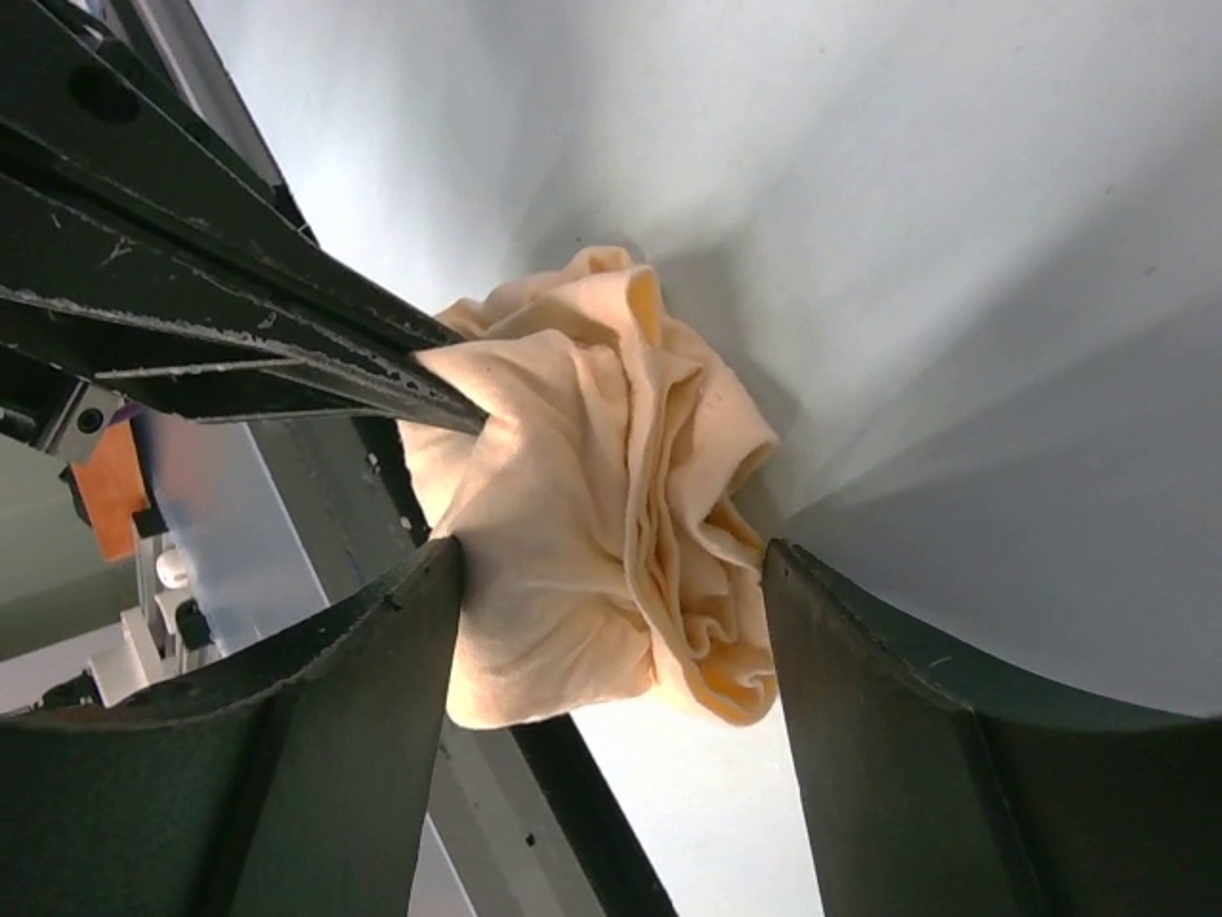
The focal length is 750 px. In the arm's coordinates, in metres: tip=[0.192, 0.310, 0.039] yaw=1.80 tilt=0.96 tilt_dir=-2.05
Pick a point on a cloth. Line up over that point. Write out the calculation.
Cloth: at (608, 545)
Going straight down, the gripper lands at: (613, 548)
Error right in the picture ≈ 0.000 m
Error up in the picture ≈ 0.002 m
Picture right, in the arm's axes = (cos(yaw), sin(yaw)) = (cos(1.80), sin(1.80)) = (-0.227, 0.974)
Picture up, in the arm's axes = (-sin(yaw), cos(yaw)) = (-0.974, -0.227)
Move = error right · picture right + error up · picture up = 0.000 · (-0.227, 0.974) + 0.002 · (-0.974, -0.227) = (-0.002, 0.000) m
New position = tip + move = (0.192, 0.310) + (-0.002, 0.000) = (0.190, 0.310) m
Length of the move = √((-0.002)² + 0.000²) = 0.002 m
Already lined up (within 0.02 m)? 0.002 < 0.02, so yes
